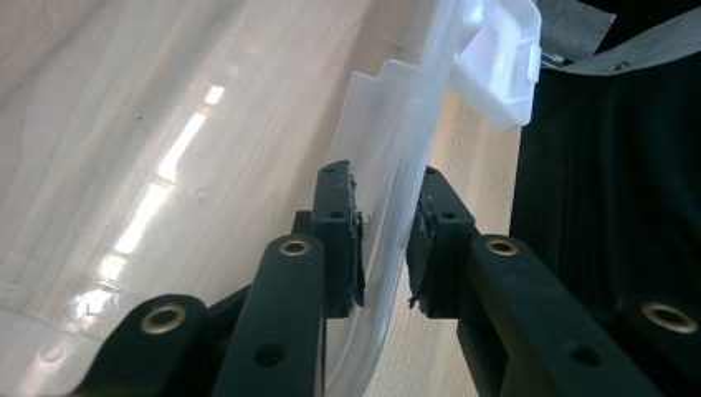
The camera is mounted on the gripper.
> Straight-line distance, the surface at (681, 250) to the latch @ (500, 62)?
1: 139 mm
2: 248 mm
1: 139 mm
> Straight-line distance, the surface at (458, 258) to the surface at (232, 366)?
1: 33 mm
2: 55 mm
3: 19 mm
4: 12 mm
2: 55 mm
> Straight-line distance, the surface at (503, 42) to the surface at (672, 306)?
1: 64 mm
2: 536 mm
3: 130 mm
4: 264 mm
3: 130 mm
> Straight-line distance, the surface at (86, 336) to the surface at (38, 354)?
16 mm
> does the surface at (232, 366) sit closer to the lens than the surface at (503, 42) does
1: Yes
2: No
1: Yes
